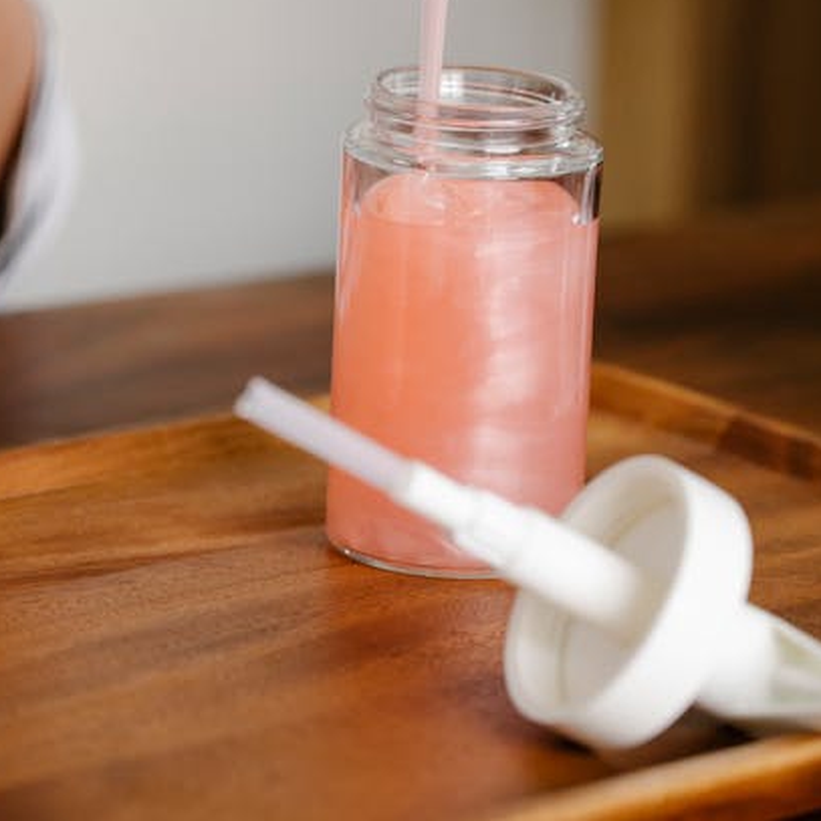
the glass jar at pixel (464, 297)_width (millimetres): 63
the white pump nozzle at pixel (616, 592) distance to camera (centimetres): 71.1
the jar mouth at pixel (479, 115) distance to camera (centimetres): 82.8
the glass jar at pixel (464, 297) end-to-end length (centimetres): 12.7
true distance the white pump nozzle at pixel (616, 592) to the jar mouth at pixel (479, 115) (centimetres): 15.8
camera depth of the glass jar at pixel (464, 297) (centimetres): 80.9
